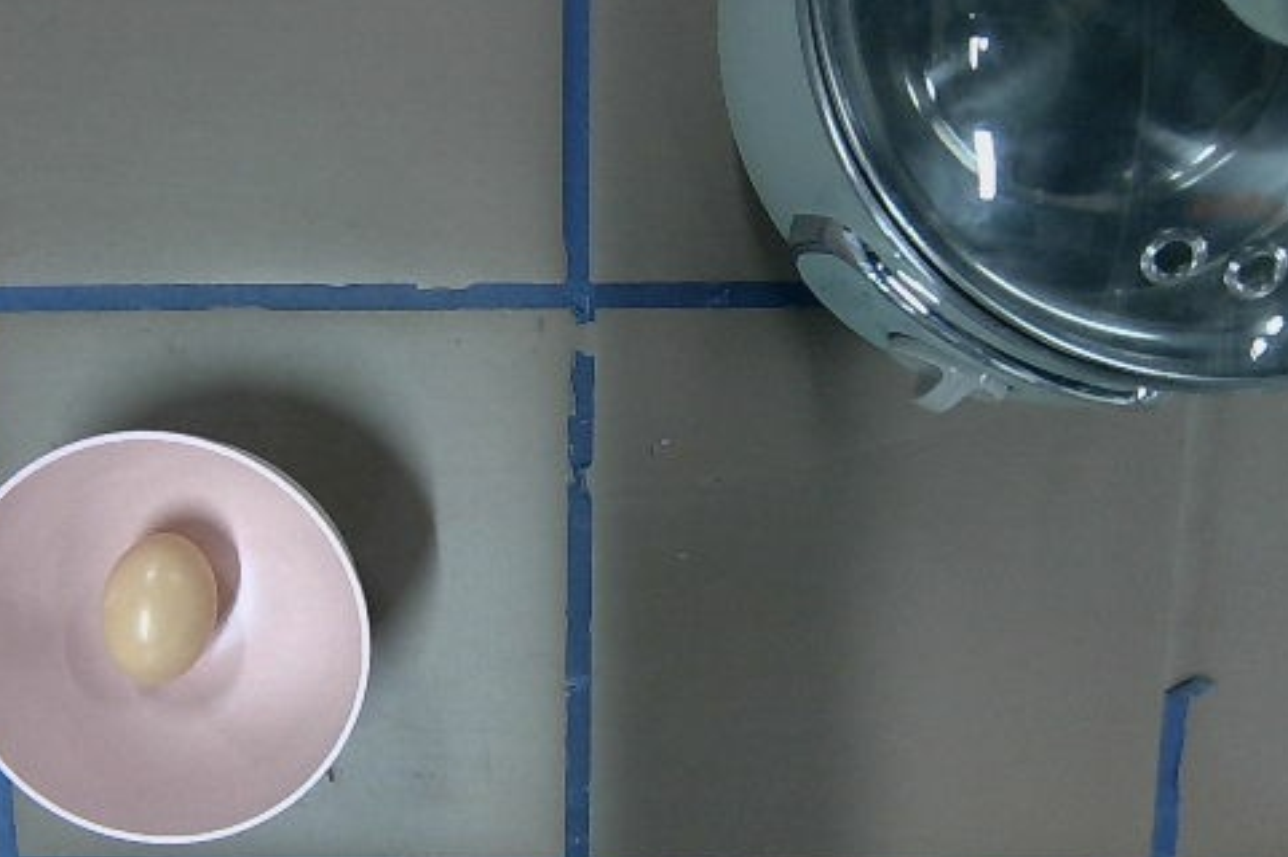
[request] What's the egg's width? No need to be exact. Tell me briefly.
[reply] My estimate is 5 centimeters.
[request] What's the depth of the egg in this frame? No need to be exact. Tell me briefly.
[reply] The egg sits about 46 centimeters away.
